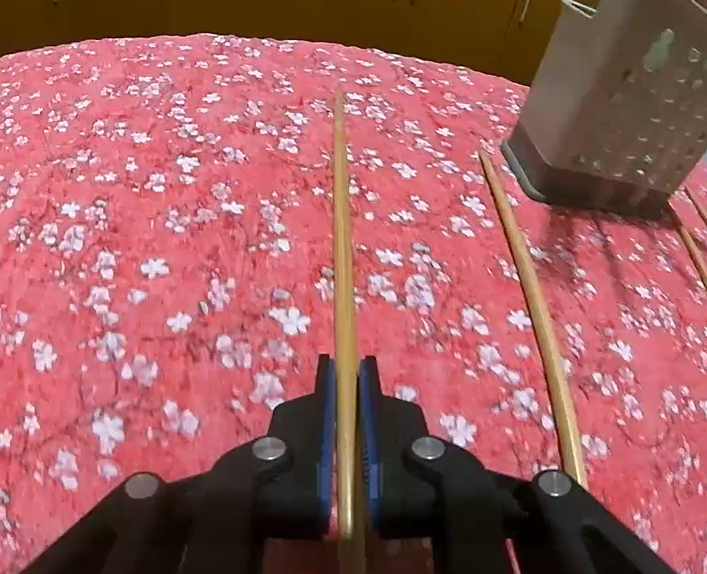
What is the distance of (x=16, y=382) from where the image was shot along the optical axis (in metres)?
0.106

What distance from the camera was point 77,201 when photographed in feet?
0.522

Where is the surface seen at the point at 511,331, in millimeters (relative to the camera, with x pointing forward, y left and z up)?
(157, -64, -18)

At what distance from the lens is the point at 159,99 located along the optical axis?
217 mm

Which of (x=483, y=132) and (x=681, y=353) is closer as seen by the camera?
(x=681, y=353)

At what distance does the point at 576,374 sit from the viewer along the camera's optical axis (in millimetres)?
149

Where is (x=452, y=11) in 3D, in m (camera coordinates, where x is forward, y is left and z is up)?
(1.087, -0.327, 0.889)

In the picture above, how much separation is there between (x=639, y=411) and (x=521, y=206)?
12.5 cm

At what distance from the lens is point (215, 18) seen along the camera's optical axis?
1.054m

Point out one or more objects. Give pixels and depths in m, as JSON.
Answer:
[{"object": "long wooden chopstick", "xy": [342, 249], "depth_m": 0.162}, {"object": "table", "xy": [47, 249], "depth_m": 0.140}, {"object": "beige perforated utensil holder", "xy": [638, 102], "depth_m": 0.160}]

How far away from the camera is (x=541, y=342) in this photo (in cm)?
15.5

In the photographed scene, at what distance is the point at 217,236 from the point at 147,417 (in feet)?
0.258

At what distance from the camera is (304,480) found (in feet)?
0.228

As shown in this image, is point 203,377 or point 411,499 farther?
point 203,377

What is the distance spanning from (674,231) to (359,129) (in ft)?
0.795

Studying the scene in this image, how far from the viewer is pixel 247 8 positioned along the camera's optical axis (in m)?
1.042

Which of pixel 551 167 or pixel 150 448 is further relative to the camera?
pixel 551 167

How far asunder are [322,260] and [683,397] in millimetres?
189
